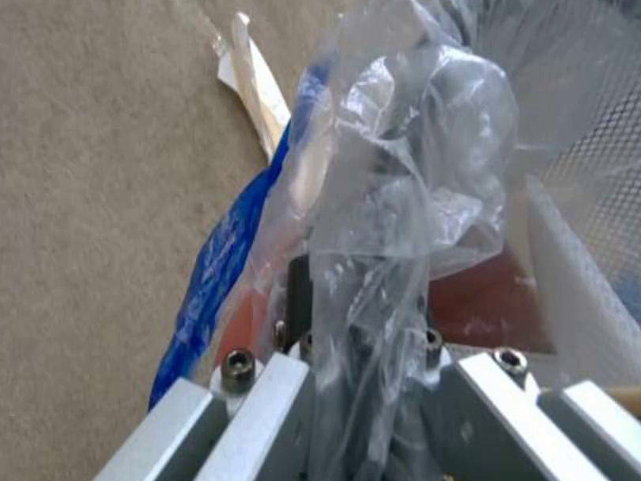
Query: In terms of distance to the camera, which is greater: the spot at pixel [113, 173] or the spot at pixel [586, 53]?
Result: I'd go with the spot at pixel [113, 173].
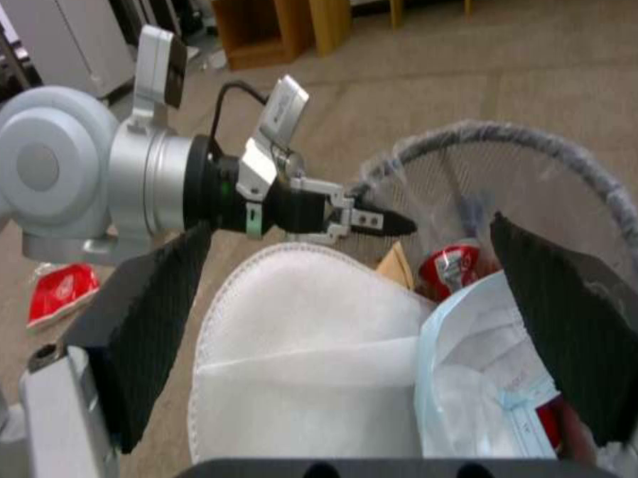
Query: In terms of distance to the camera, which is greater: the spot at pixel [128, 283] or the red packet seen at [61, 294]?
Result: I'd go with the red packet seen at [61, 294].
